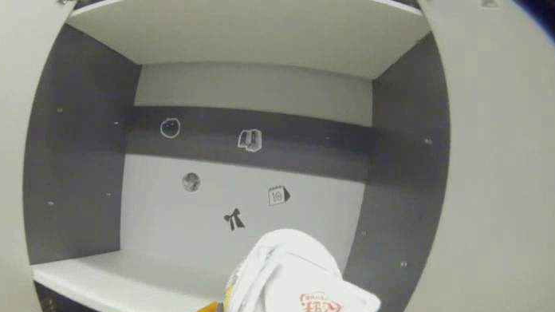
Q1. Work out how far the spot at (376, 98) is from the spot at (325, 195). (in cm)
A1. 23.2

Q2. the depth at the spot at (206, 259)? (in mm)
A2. 458

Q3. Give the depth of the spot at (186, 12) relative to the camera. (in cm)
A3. 29.8

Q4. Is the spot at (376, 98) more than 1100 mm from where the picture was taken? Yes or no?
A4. No.

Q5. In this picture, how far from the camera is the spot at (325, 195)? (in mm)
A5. 466

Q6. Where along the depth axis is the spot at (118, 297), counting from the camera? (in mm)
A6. 223

